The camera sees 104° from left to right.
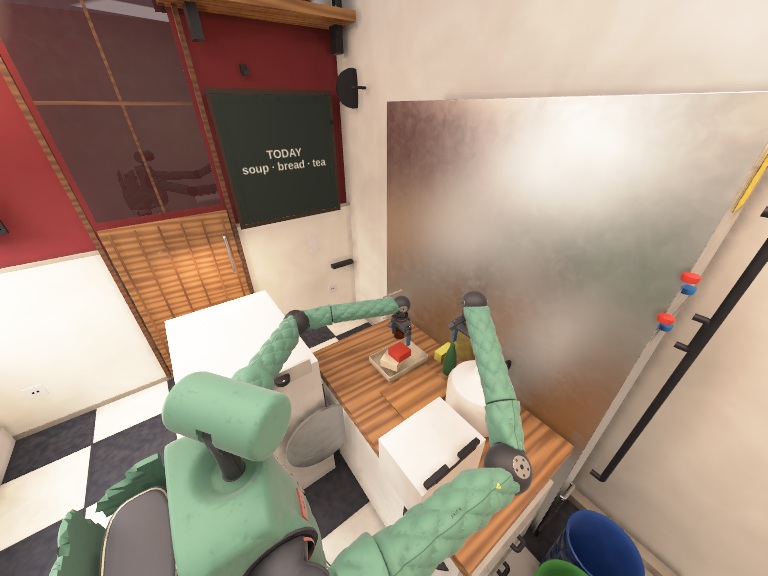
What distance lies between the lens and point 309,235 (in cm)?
291.7

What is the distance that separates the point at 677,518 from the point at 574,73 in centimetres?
209.8

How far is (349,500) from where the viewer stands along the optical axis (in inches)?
72.92

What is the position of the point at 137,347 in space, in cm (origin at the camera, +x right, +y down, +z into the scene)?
(-200.5, 48.4, 242.3)

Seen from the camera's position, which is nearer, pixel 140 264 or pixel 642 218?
pixel 642 218

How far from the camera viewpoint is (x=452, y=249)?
1.518m

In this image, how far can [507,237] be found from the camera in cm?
124.4

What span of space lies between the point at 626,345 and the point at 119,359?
3.263 metres

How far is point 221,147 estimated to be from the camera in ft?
7.195

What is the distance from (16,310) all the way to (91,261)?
50.4cm

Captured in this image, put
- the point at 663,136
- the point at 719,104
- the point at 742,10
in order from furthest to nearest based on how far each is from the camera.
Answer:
the point at 742,10 > the point at 663,136 > the point at 719,104

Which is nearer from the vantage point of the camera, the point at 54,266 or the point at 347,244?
the point at 54,266

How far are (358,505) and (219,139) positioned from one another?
2.651m

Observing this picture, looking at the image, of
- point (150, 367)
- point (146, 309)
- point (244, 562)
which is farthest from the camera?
point (150, 367)

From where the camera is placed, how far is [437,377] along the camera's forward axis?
1.599 meters

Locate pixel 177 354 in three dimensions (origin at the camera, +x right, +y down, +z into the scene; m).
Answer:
(-1.073, 0.346, 1.548)

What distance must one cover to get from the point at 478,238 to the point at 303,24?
7.125 feet

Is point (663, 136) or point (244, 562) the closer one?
point (244, 562)

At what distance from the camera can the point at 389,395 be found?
1501 millimetres

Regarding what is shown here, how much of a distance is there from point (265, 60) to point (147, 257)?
168.7 cm

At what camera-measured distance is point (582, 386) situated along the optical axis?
1.180m

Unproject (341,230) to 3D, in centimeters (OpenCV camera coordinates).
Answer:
(-44.4, -60.0, 311.0)

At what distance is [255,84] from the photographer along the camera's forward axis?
87.22 inches
